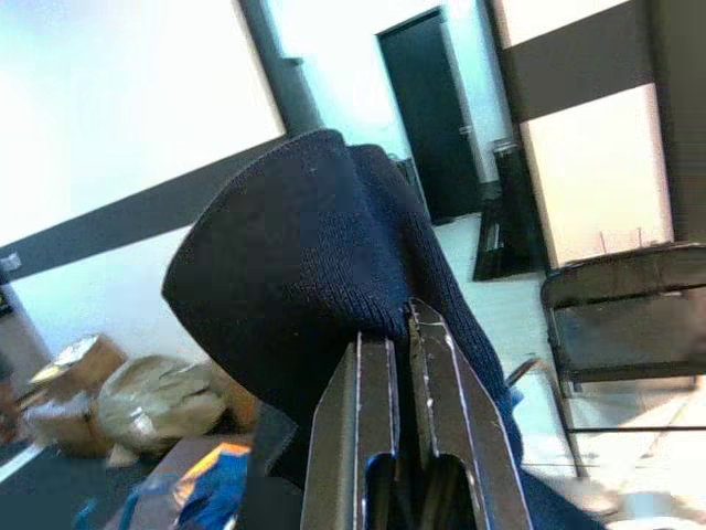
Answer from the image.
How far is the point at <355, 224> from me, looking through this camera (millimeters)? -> about 109 mm
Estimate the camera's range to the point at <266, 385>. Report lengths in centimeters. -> about 10.9 cm
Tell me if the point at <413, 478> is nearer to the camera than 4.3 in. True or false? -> true
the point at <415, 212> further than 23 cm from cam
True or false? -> false
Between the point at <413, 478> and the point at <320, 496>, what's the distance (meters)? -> about 0.016 m
